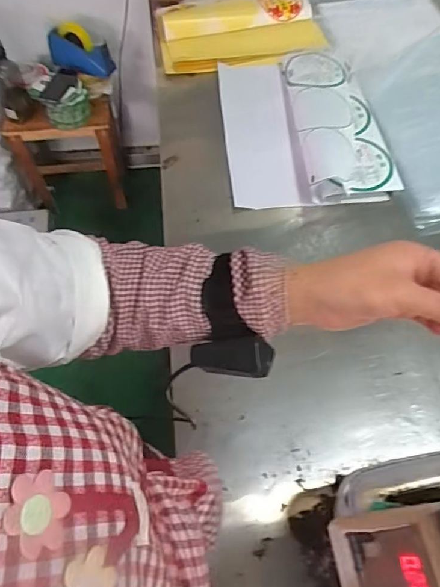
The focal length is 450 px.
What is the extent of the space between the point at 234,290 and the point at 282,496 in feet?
1.559

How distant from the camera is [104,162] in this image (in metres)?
1.819

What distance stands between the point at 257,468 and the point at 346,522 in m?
0.223

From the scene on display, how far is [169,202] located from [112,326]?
92.3cm

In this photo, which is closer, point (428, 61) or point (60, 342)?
point (60, 342)

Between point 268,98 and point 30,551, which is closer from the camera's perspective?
point 30,551

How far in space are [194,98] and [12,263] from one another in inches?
41.52

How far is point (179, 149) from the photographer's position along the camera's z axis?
123.8 centimetres

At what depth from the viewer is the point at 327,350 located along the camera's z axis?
2.749ft

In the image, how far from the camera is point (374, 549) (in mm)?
503

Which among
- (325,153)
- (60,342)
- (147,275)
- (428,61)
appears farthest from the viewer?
(428,61)

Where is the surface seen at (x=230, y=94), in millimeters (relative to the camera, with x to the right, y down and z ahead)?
(26, -513, 1146)

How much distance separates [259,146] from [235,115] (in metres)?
0.105

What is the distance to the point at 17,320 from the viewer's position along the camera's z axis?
0.967 ft

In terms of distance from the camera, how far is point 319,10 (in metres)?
1.363

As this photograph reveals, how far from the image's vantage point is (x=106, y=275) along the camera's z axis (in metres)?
0.396

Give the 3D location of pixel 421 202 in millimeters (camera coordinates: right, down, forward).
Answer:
(437, -198, 988)

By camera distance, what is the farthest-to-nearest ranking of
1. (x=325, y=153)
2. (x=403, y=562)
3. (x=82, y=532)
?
(x=325, y=153), (x=403, y=562), (x=82, y=532)

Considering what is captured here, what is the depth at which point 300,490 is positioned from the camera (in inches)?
28.34

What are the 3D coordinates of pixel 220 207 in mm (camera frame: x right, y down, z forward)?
(-1, -242, 1254)

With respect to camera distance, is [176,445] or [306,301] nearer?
[306,301]

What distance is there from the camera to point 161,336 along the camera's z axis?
1.367ft

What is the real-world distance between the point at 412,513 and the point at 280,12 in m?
1.412
